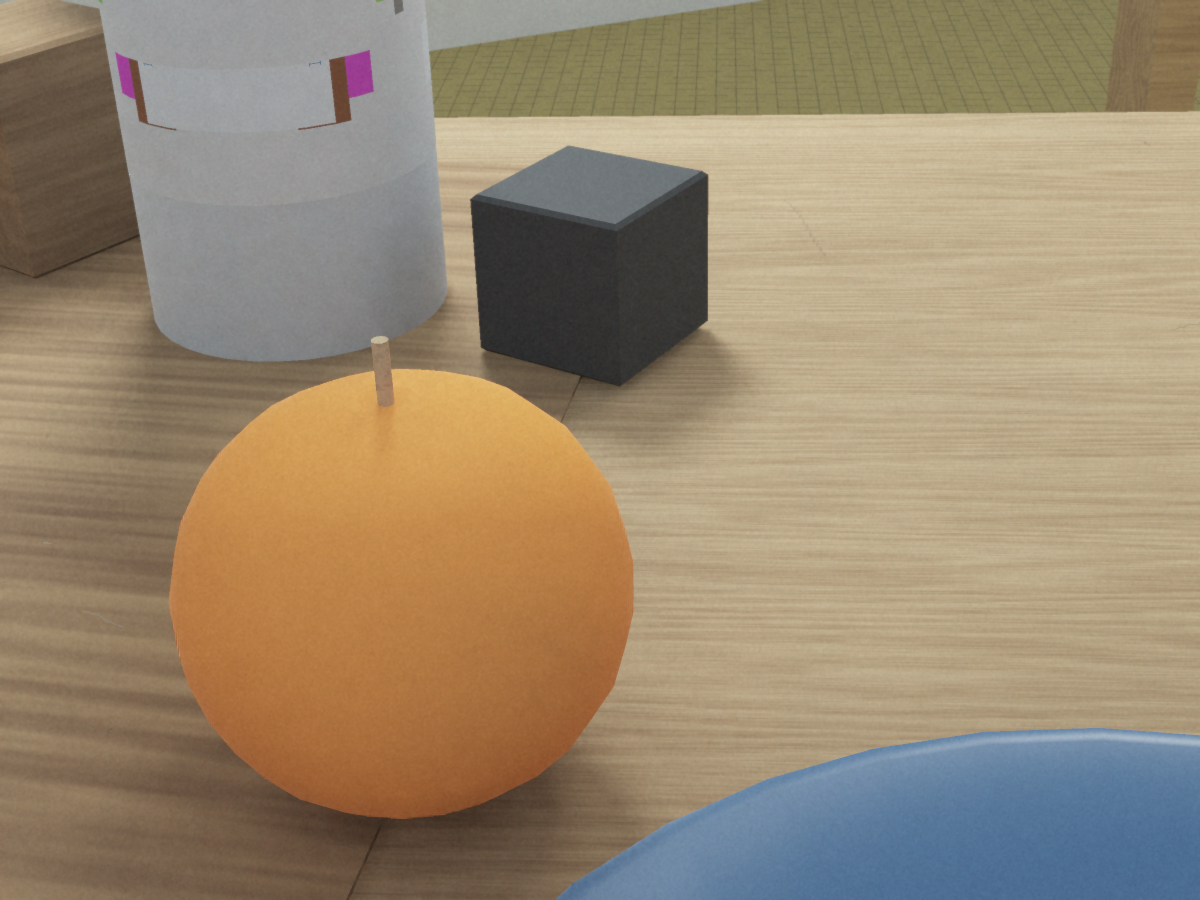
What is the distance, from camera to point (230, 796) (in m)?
0.270

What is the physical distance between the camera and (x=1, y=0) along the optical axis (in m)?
2.799

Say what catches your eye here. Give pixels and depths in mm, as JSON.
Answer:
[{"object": "block", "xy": [591, 262], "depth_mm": 377}]

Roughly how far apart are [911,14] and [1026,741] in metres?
3.193

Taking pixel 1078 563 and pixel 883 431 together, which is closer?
pixel 1078 563

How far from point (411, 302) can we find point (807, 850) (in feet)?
0.720

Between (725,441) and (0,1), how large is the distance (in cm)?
274.1

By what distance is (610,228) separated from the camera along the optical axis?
370mm

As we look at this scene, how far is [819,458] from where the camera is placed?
0.360 meters

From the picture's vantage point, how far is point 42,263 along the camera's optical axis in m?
0.454

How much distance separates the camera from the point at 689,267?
0.402m

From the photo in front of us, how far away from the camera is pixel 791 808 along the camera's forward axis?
0.236 m

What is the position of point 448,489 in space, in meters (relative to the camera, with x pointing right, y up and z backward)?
(-0.021, -0.005, -0.233)

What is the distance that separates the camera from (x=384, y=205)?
1.311ft

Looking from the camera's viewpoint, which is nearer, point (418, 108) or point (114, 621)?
point (114, 621)

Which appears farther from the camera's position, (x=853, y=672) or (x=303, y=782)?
(x=853, y=672)

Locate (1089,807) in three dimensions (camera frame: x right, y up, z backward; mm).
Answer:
(70, -51, -239)

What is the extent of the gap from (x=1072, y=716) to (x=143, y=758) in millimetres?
155
